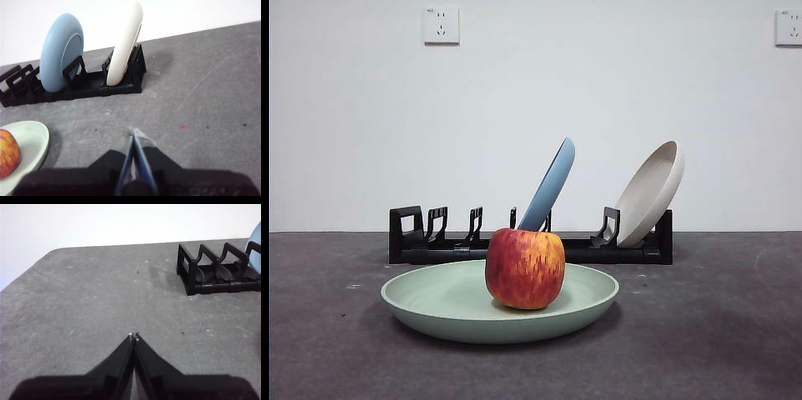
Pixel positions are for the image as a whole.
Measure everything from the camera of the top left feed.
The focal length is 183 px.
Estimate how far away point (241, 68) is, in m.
0.408
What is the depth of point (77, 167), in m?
0.283
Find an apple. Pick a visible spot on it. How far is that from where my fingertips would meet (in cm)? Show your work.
Where the fingertips would meet: at (133, 133), depth: about 13.4 cm
Apple: at (8, 153), depth: about 28.1 cm
Ahead = object depth - fingertip depth = 28.1 - 13.4 = 14.7 cm
Right of the fingertips: about -19.1 cm
Down from the fingertips: about 5.9 cm
Distance = sqrt(ahead^2 + right^2 + down^2) = sqrt(14.7^2 + (-19.1)^2 + 5.9^2) = 24.8 cm
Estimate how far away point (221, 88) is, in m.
0.367
